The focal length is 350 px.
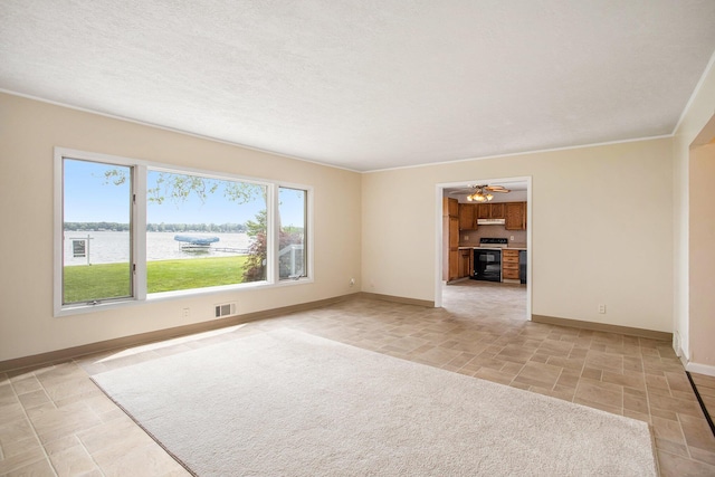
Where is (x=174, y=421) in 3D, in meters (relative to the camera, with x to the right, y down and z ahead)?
(-1.35, 1.35, 2.58)

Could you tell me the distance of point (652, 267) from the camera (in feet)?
15.5

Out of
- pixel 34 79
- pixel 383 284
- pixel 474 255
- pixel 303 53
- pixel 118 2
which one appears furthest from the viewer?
pixel 474 255

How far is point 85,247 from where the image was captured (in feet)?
13.4

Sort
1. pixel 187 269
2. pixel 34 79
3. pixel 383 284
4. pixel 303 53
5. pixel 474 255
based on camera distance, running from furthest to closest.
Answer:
pixel 474 255 → pixel 383 284 → pixel 187 269 → pixel 34 79 → pixel 303 53

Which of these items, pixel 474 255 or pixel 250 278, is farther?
pixel 474 255

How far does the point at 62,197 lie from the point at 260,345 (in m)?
2.74

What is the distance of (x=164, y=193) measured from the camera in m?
5.08

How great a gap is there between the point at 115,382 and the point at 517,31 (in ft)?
14.2

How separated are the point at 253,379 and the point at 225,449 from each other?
1086 millimetres

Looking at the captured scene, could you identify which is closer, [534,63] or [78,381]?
[534,63]

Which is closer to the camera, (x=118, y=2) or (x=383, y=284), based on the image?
(x=118, y=2)

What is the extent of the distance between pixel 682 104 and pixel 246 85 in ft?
14.2

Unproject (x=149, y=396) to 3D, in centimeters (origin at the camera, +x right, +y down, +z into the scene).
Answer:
(-177, 134, 298)

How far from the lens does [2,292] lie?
135 inches

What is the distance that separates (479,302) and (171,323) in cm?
567

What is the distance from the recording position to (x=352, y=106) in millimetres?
3691

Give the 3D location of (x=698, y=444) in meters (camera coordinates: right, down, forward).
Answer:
(2.27, 1.37, 2.33)

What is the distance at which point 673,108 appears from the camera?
3.68m

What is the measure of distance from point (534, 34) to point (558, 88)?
1088mm

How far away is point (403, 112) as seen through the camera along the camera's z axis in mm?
3859

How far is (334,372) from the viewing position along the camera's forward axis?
3.51 meters

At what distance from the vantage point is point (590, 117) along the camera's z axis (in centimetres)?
397
